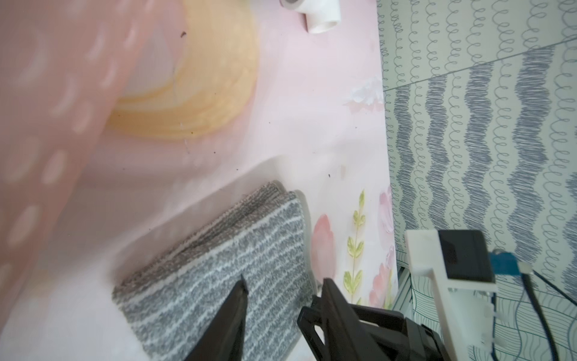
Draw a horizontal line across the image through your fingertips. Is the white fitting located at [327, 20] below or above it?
Above
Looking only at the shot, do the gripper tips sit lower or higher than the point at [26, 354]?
Higher
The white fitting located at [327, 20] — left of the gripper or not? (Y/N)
N
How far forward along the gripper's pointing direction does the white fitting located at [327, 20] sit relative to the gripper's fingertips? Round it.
18 centimetres
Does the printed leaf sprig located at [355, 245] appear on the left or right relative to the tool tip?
Right
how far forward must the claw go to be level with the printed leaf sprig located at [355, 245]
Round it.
16 centimetres
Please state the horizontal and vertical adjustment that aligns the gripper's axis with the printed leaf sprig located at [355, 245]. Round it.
10 centimetres right, 13 centimetres down
